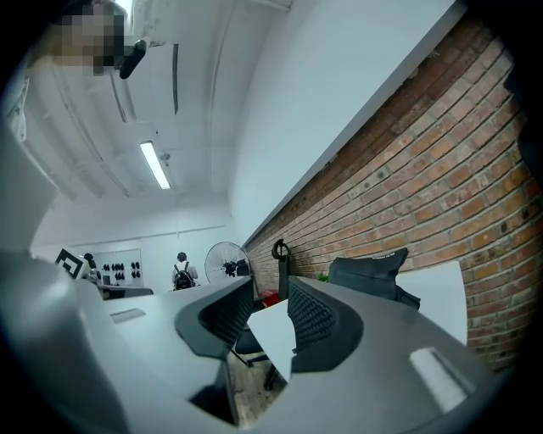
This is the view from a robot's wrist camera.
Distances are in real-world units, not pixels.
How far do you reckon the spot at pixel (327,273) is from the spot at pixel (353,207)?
0.50 metres
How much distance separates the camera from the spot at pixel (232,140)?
2.03 metres
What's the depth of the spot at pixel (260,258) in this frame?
2.06 metres
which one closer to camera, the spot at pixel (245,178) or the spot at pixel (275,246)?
the spot at pixel (275,246)
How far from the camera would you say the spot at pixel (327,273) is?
0.81 metres
